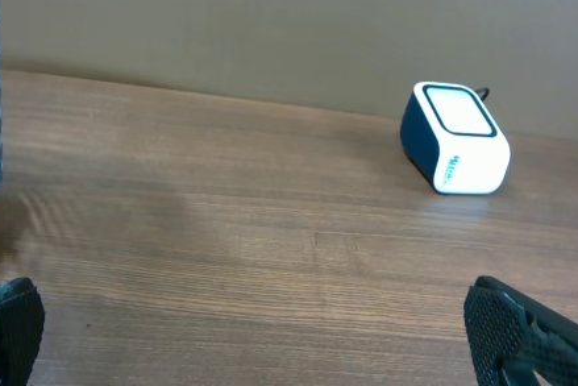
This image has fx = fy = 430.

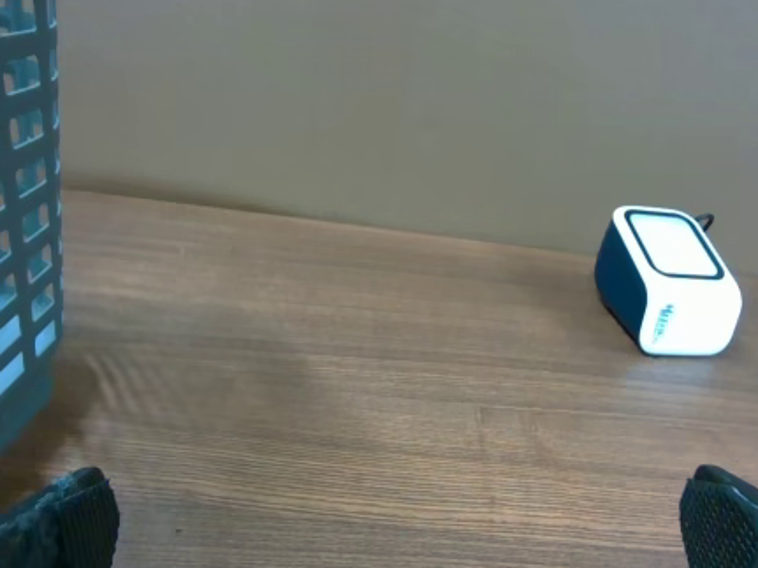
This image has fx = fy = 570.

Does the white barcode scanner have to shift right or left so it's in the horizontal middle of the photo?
left
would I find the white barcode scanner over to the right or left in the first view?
right
